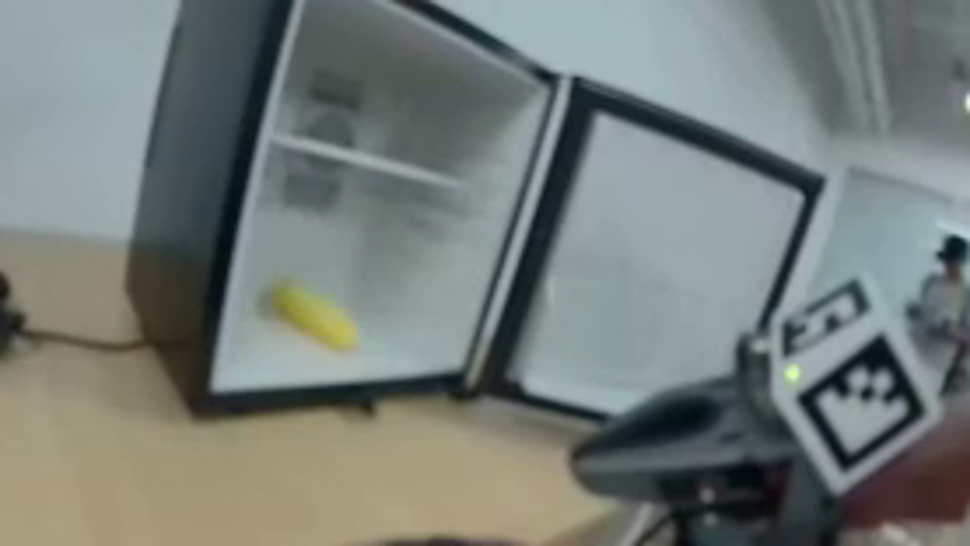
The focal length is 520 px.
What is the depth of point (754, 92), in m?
2.93
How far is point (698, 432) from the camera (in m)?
0.27
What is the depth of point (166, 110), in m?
0.62
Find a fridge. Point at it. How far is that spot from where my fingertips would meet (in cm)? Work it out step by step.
Where the fingertips would meet: pixel (453, 522), depth ≈ 11.0 cm
Fridge: pixel (527, 232), depth ≈ 68.9 cm
Forward = object depth − fingertip depth = 68.9 − 11.0 = 57.9 cm
Right of the fingertips ≈ 13.8 cm
Down from the fingertips ≈ -11.7 cm
Total distance = √(forward² + right² + down²) = √(57.9² + 13.8² + (-11.7)²) = 60.7 cm
